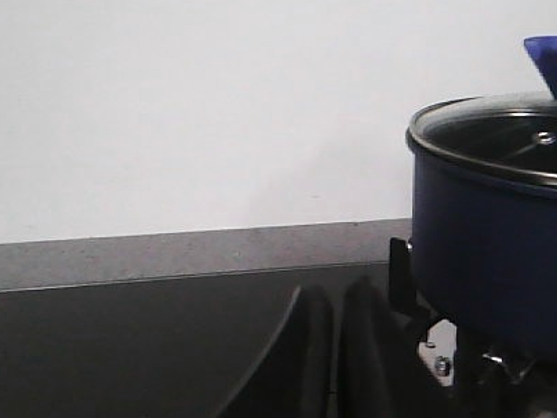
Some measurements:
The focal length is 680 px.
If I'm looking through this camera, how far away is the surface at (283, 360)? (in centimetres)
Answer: 8.8
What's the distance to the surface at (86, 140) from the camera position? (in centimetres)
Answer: 56.6
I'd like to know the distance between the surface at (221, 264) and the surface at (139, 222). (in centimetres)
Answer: 9.7
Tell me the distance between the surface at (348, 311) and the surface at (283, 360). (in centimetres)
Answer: 1.9
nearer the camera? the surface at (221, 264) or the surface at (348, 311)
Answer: surface at (348, 311)
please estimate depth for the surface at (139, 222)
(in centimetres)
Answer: 60.2
